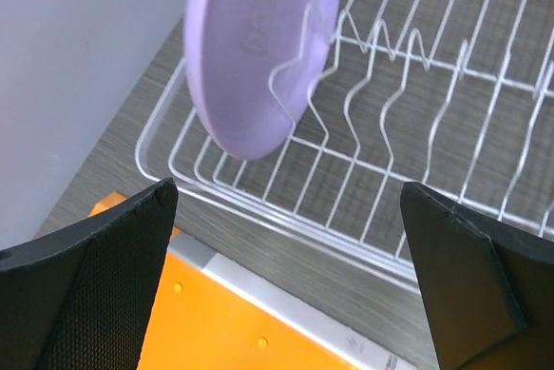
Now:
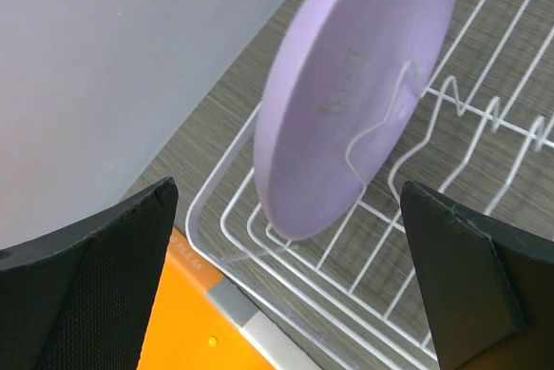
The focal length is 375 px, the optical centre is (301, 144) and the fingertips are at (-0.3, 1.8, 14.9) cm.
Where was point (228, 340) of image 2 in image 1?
[192, 283]
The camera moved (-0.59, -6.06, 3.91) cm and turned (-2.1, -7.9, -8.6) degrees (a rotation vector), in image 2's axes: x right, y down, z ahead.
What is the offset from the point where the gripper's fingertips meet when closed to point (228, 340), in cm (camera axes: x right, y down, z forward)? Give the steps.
In image 1: (192, 283)
Lens distortion: small
Without the rotation = (192, 283) rotated by (2.1, 7.9, 8.6) degrees = (230, 250)
Parallax in y = 250 - 340 = -90 px
Pixels from centre = 250 - 144 = 106 px
Depth = (focal length * move down - pixels from centre * move ahead) / parallax = (375 * (-6.06) - 106 * 3.91) / (-90) = (-2272.5 - 414.46) / (-90) = -2686.96 / (-90) = 29.9 cm
Right of the camera ≈ -5.8 cm
Down from the camera ≈ 15.9 cm
Offset = (right, down, depth) - fingertips = (-5.8, 15.9, 29.9) - (-0.3, 1.8, 14.9) = (-5.5, 14.1, 15.0) cm
Between the fingers? no
